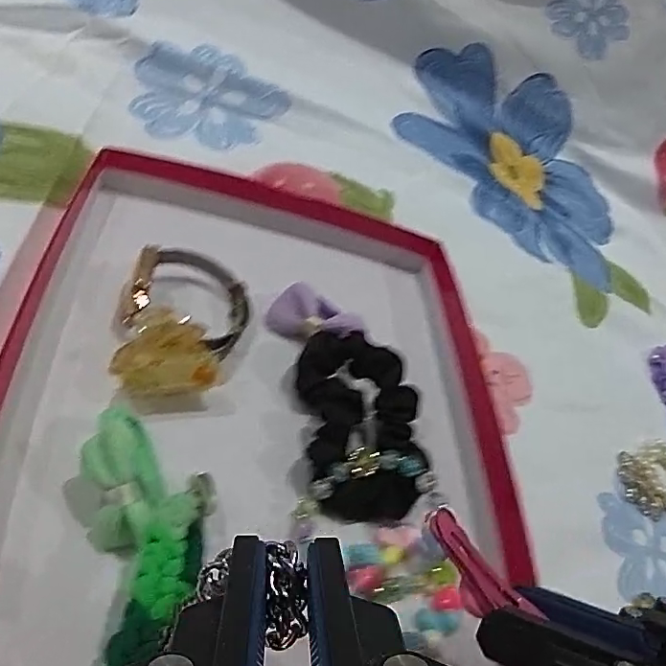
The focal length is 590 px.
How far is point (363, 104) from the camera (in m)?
0.438
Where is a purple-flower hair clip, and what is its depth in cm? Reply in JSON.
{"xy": [297, 312], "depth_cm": 28.8}
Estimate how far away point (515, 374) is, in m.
0.348
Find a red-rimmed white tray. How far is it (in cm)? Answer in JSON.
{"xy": [20, 607], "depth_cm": 16.9}
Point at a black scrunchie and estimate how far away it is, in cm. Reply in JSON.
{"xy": [382, 494], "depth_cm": 23.5}
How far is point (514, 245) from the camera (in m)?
0.431
